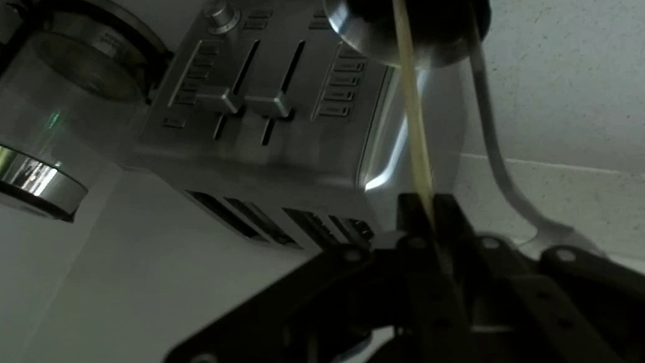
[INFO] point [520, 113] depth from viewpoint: 488 mm
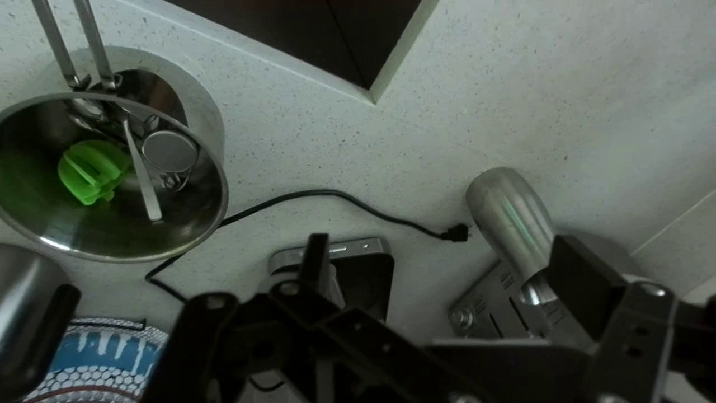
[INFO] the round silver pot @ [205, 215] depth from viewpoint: 389 mm
